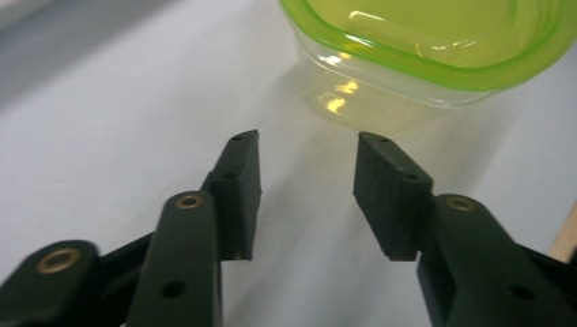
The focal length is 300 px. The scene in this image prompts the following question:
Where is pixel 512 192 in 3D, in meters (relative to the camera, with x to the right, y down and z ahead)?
(0.104, 0.013, 0.136)

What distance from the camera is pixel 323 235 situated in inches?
4.92

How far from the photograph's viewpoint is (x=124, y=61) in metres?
0.159

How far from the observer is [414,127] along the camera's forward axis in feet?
0.488

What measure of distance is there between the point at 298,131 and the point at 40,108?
128mm

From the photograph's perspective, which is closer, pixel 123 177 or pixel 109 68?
pixel 123 177

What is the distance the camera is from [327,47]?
8.7 centimetres

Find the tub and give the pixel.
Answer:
(436, 47)

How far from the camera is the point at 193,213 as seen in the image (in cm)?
6.8

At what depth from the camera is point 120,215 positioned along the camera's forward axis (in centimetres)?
12.5

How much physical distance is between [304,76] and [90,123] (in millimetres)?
109

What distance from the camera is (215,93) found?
0.153 meters

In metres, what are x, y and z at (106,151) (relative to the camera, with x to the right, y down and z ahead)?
(-0.085, -0.006, 0.137)

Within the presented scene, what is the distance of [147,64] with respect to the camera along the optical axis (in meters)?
0.159

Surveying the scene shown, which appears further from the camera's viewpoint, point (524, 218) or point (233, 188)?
point (524, 218)

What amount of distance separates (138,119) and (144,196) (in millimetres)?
41

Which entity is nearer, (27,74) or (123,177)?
(123,177)

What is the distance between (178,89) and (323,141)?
7.9 centimetres
